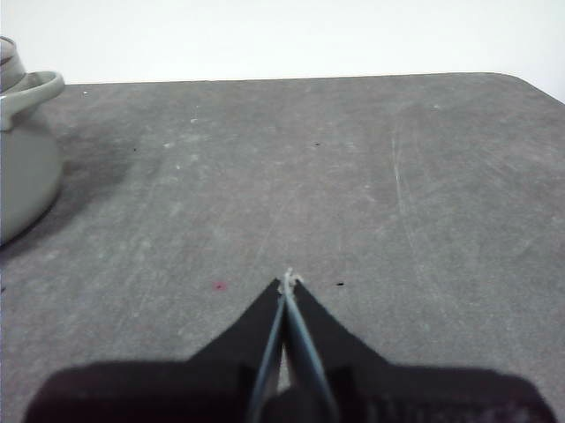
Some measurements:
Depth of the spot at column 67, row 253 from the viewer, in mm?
326

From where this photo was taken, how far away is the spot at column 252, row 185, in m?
0.410

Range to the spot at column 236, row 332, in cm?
9.0

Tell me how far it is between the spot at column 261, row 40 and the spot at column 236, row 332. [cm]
66.8

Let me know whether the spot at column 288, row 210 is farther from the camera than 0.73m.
no

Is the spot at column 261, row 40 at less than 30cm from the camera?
no

